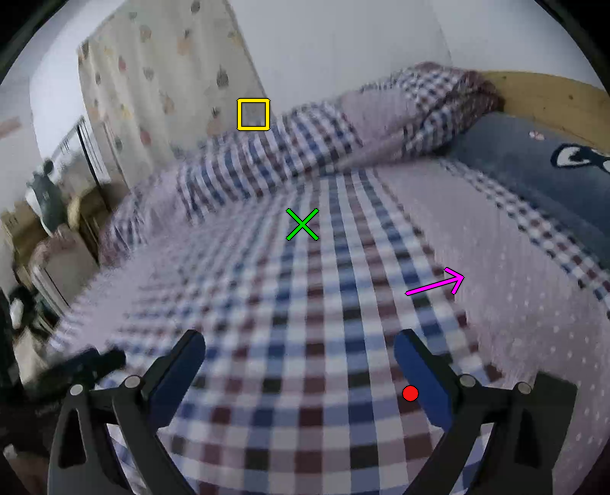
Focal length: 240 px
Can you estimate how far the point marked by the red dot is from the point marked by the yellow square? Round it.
Approx. 129 centimeters.
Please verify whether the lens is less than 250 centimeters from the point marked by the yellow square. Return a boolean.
True
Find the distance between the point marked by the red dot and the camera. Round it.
Approx. 19 centimeters.
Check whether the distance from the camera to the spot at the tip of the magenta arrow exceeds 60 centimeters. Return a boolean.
False
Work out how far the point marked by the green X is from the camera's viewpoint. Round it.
Approx. 52 centimeters.
